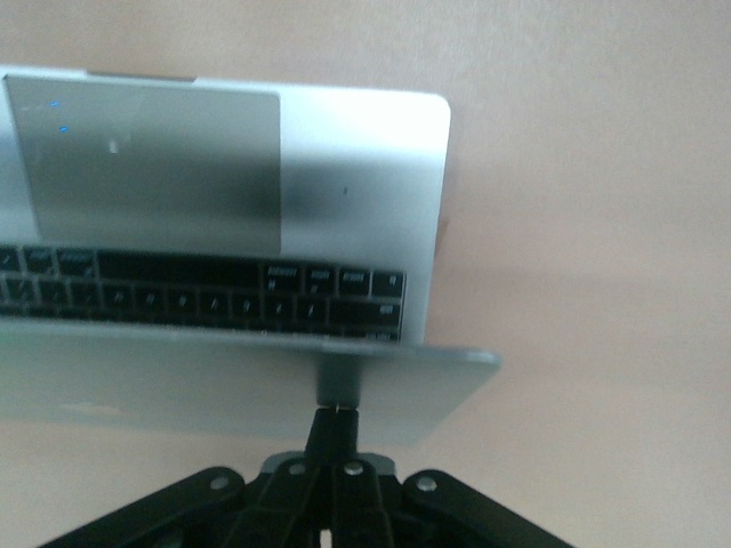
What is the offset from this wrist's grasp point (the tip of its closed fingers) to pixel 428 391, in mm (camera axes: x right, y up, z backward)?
(31, 21, 17)

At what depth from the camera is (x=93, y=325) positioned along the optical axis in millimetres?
120

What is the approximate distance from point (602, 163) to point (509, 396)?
5.91 inches

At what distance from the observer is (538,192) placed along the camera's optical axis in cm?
23.8

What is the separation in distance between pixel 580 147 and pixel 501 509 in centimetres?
19.4

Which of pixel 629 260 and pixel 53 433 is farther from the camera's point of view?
pixel 53 433

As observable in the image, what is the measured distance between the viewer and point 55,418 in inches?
11.68

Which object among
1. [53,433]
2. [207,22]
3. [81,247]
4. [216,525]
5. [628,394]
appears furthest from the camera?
[53,433]

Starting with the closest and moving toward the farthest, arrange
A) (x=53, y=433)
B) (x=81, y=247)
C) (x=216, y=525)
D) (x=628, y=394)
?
(x=216, y=525) < (x=81, y=247) < (x=628, y=394) < (x=53, y=433)

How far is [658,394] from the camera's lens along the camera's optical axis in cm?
28.1

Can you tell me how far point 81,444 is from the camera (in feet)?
1.000

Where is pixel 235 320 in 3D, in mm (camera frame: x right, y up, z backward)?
(-78, -26, -259)

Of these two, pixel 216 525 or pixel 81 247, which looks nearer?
pixel 216 525

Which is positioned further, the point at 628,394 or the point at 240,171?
the point at 628,394

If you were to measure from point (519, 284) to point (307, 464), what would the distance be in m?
0.178

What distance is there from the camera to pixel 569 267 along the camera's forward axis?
0.252 m

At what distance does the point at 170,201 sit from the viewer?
236 mm

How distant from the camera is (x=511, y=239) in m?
0.247

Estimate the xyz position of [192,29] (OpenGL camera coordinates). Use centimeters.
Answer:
(-8.6, 12.1, -21.4)

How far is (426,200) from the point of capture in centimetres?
23.2

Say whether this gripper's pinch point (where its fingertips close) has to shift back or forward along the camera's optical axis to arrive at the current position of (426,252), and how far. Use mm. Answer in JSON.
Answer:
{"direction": "forward", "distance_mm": 79}

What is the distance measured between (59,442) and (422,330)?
26.4 cm

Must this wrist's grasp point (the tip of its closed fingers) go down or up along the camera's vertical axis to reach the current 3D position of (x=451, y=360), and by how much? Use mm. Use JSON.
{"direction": "up", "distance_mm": 36}

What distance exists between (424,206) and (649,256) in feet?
0.439

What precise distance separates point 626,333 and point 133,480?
0.349 meters

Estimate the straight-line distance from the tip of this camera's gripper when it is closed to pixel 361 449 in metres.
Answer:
0.149

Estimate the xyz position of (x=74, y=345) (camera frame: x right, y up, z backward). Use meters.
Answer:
(-0.085, -0.020, -0.126)
